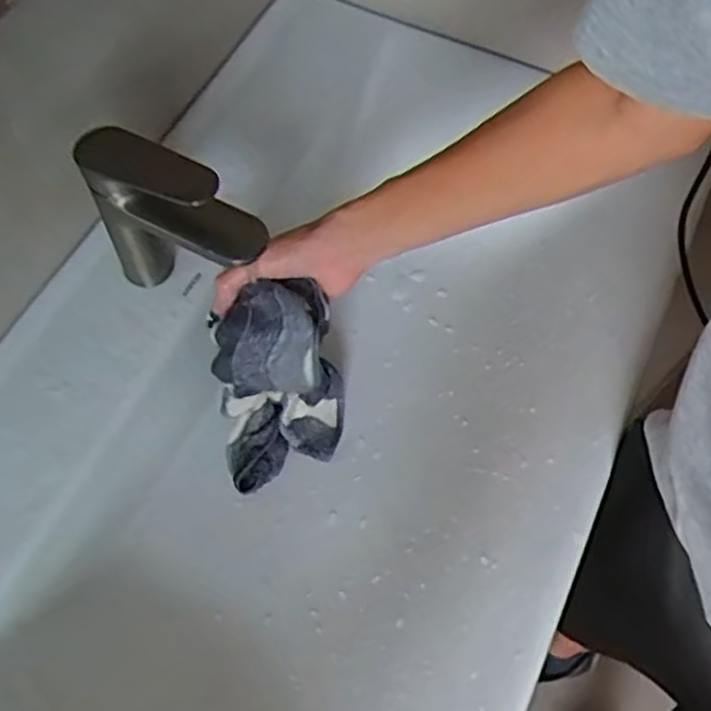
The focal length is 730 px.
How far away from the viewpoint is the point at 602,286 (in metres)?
0.694

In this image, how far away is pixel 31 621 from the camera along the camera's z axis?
57.0 centimetres

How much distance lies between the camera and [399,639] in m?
0.579

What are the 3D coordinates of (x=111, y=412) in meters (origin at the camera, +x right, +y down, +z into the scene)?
(-0.203, 0.048, 0.611)

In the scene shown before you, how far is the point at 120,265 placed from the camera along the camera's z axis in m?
0.656

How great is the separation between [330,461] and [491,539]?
7.62 inches

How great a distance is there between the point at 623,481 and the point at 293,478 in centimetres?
30.5

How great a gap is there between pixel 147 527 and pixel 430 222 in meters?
0.379

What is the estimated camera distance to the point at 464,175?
524mm

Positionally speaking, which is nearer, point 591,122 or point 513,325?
point 591,122

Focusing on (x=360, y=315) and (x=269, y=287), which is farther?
(x=360, y=315)

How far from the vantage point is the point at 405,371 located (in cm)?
75.6

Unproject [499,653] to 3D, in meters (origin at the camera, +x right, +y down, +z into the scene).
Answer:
(0.105, 0.218, 0.536)

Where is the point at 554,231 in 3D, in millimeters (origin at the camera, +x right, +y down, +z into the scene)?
(206, -128, 758)

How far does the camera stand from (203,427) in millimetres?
721

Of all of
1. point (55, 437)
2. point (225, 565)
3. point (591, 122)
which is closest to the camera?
point (591, 122)

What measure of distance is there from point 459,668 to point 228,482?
284mm

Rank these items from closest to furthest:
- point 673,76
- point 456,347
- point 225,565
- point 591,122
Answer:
1. point 673,76
2. point 591,122
3. point 225,565
4. point 456,347

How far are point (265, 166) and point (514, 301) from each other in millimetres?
281

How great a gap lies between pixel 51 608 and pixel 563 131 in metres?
0.522

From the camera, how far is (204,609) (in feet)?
2.099

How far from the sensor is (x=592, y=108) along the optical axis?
45.6cm

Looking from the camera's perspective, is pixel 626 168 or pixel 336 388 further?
pixel 336 388
